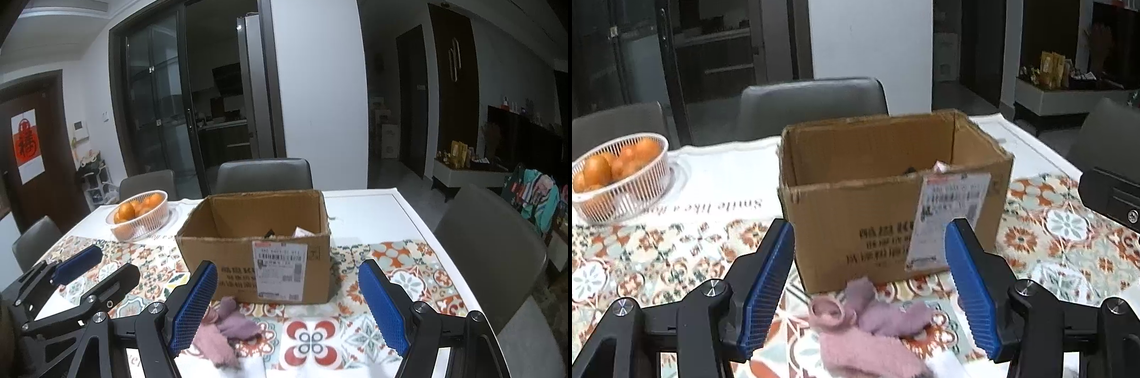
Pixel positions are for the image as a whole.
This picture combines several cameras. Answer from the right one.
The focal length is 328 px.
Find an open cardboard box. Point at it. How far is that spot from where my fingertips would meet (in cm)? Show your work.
Where the fingertips would meet: at (868, 227), depth ≈ 13.1 cm
Open cardboard box: at (895, 206), depth ≈ 30.3 cm
Forward = object depth - fingertip depth = 30.3 - 13.1 = 17.2 cm
Right of the fingertips ≈ 2.4 cm
Down from the fingertips ≈ 2.6 cm
Straight-line distance = √(forward² + right² + down²) = √(17.2² + 2.4² + 2.6²) = 17.6 cm
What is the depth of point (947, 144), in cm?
45.2
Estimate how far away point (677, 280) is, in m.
0.35
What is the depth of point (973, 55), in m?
3.38
